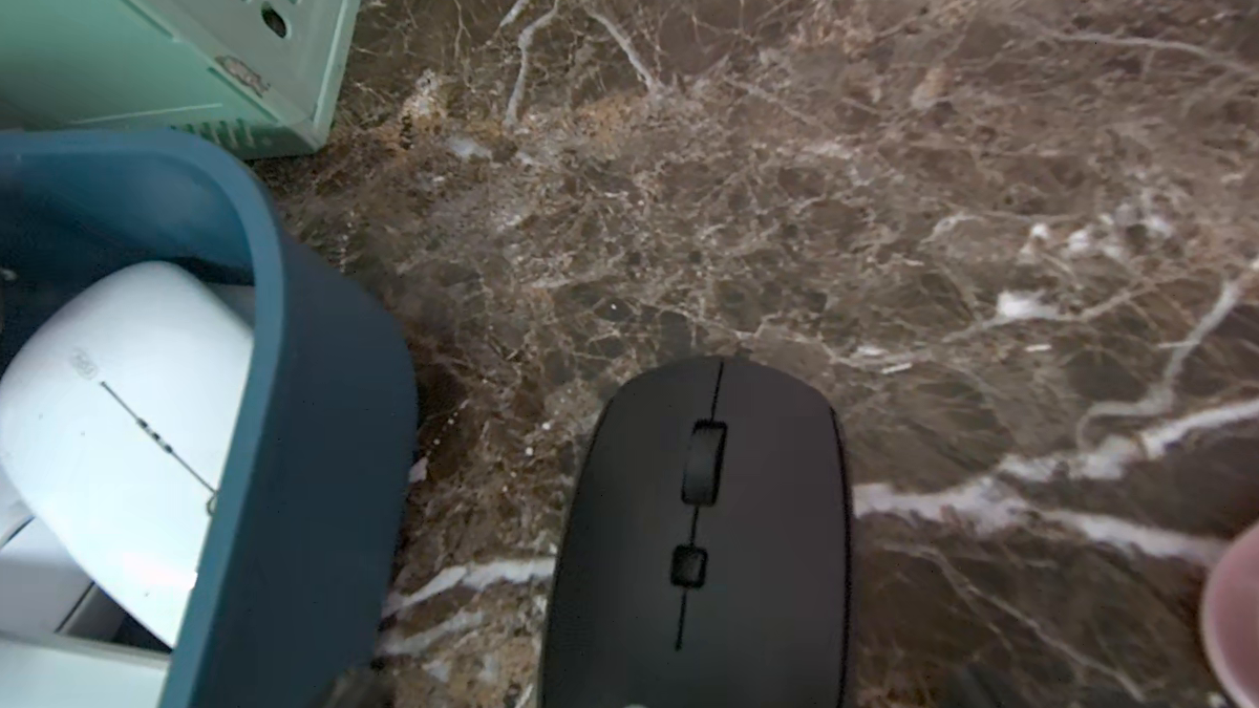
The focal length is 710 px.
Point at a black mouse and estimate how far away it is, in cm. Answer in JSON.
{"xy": [698, 693], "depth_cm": 11.9}
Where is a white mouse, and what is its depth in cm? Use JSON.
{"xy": [118, 397], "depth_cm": 15.9}
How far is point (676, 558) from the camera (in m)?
0.130
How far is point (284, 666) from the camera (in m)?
0.128
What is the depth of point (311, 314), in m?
0.131
